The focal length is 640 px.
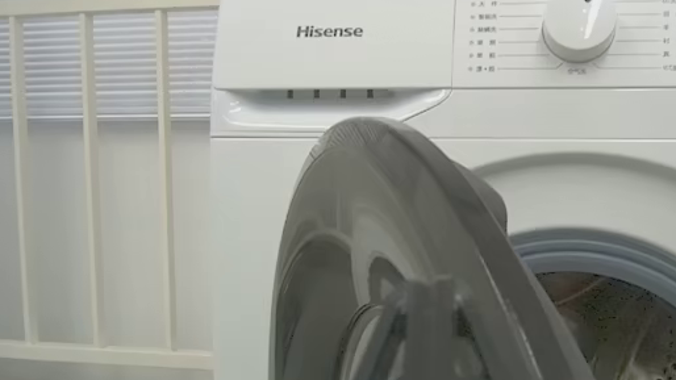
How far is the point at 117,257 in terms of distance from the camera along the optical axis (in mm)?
1601

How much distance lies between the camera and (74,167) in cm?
161.7

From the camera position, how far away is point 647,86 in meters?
0.445

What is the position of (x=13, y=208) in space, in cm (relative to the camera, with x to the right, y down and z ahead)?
(-75.7, 4.8, 166.6)

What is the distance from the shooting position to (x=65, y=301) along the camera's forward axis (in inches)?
64.90

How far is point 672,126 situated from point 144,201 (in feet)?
4.338

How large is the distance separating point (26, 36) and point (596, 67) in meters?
1.483

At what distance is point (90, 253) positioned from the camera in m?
1.585

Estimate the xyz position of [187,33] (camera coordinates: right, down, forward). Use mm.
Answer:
(-320, -339, 1504)

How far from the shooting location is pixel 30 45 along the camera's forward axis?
1.618 meters

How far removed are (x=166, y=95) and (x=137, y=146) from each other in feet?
0.474

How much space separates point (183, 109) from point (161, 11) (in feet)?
0.699

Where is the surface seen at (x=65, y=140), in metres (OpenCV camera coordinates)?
(-0.620, -0.112, 1.618)

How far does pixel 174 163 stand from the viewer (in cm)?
154.3

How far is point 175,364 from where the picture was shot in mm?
1539

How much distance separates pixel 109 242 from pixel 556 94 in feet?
4.403

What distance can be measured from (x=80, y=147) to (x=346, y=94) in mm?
1233

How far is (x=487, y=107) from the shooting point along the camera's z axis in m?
0.487
